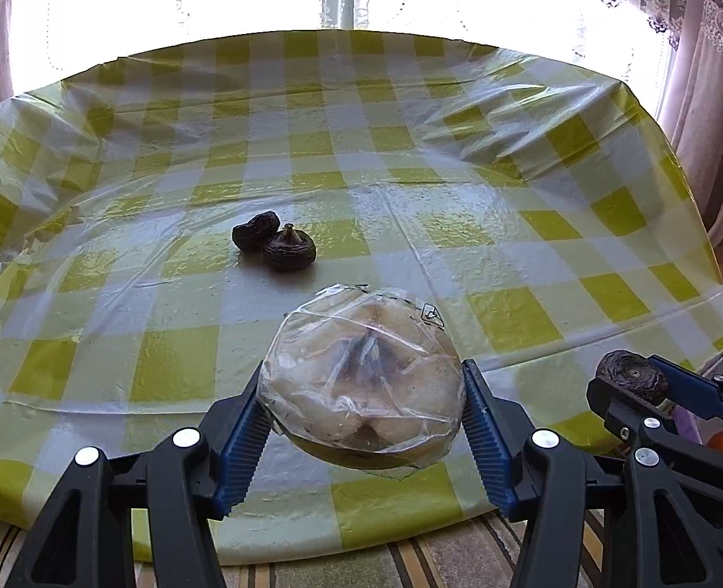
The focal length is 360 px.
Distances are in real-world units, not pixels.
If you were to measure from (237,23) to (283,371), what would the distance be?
2.163 ft

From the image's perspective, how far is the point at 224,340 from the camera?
217 millimetres

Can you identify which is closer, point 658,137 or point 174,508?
point 174,508

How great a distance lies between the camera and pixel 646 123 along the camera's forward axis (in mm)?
305

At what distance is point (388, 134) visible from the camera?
0.475 metres

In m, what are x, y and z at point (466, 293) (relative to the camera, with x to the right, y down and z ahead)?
(0.076, 0.000, 0.256)

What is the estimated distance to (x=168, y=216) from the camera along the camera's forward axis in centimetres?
32.6

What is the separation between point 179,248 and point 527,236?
0.319 meters

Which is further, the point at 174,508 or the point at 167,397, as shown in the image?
the point at 167,397

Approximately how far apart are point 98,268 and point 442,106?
19.93 inches

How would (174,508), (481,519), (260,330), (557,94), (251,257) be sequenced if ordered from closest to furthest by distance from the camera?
(174,508) → (481,519) → (260,330) → (251,257) → (557,94)

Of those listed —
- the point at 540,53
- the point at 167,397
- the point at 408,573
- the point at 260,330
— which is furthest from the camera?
the point at 540,53

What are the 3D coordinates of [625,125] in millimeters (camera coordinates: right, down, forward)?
(331, -208, 327)

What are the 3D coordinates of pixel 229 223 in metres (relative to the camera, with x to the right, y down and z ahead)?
(-0.123, -0.064, 0.315)

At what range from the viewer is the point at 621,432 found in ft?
0.363

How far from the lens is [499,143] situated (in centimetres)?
43.0

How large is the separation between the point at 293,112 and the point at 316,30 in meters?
0.174

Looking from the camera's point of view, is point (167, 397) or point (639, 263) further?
point (639, 263)

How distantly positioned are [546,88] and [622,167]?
0.566ft

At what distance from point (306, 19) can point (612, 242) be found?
2.200 feet

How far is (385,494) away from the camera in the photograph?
15.2cm

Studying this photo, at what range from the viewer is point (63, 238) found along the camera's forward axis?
0.983 ft

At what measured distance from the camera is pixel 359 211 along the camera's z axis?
0.334m
